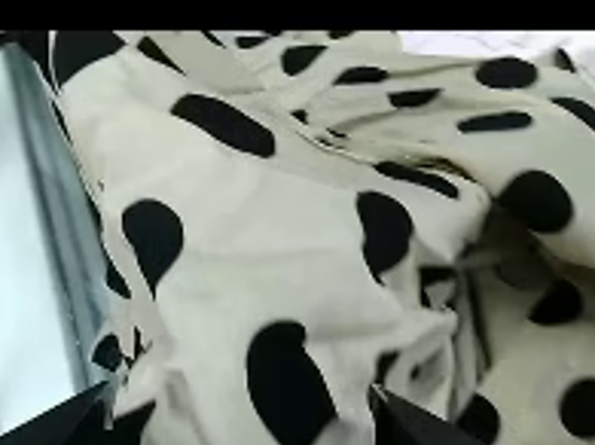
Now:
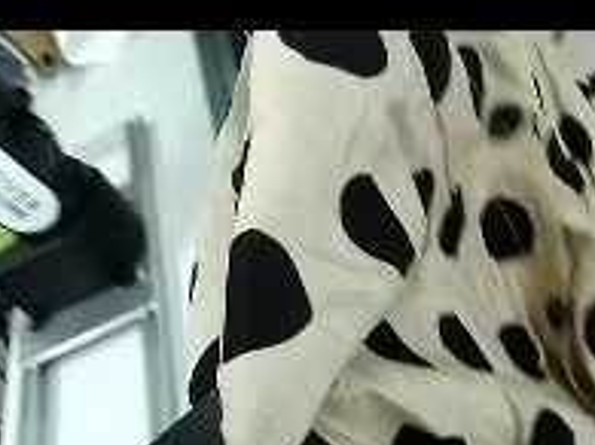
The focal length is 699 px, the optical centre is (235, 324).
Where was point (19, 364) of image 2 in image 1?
out of view
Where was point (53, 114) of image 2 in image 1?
out of view
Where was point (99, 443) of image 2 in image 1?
out of view
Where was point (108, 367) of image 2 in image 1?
out of view
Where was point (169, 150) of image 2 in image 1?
out of view
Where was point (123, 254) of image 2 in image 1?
out of view
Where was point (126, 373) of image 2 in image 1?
out of view
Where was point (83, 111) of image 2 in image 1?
out of view
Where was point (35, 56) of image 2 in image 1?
out of view
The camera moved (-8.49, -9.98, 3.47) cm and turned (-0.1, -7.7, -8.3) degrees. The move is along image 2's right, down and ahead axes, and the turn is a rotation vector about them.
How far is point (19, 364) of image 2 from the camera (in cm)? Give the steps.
Same point in image 1: out of view, so can't triangulate
Estimated depth: about 66.6 cm
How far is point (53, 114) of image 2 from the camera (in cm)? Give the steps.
Same point in image 1: out of view, so can't triangulate
Estimated depth: about 98.4 cm
